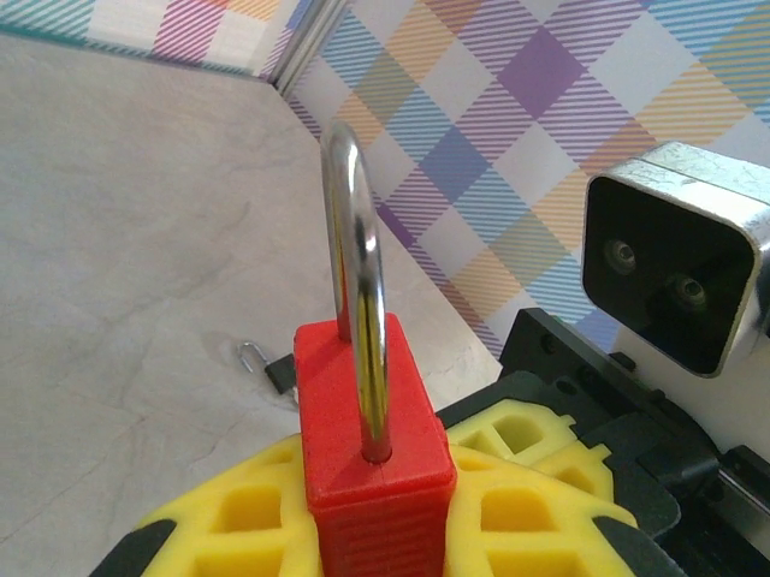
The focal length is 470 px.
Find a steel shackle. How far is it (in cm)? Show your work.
Location: (351, 215)
Endpoints: (340, 121), (377, 462)
Apparent size = √((377 - 340)² + (462 - 121)²) = 343 px
Real size ≈ 4.6 cm
Depth = focal length × real size / apparent size = 470 × 4.6 / 343 = 6.3 cm
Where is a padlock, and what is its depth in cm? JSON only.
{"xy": [380, 475], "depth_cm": 6.3}
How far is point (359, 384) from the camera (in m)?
0.062
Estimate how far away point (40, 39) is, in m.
0.528
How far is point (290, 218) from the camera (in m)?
0.592
